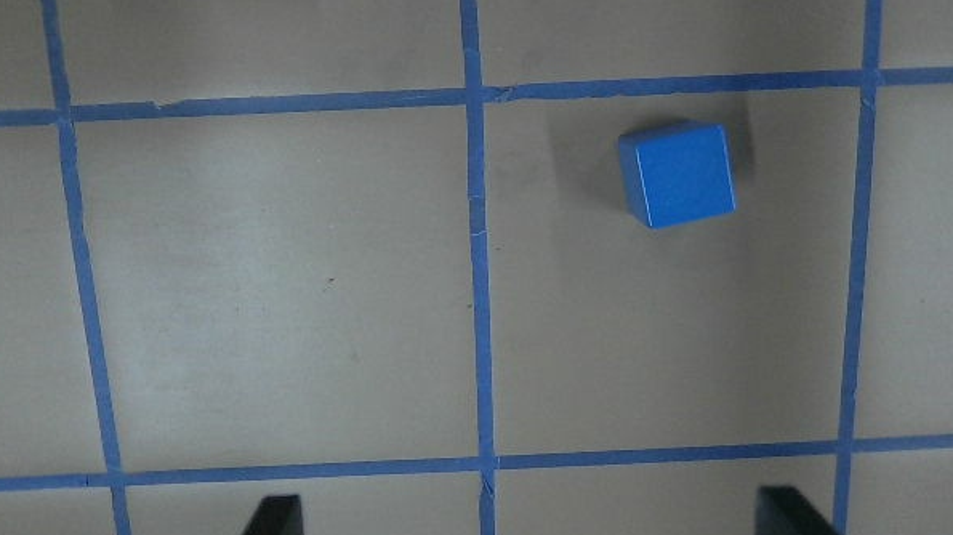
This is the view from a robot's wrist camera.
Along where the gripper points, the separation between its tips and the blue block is 26 centimeters.
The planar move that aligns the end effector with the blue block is 10 centimeters to the right and 6 centimeters up.
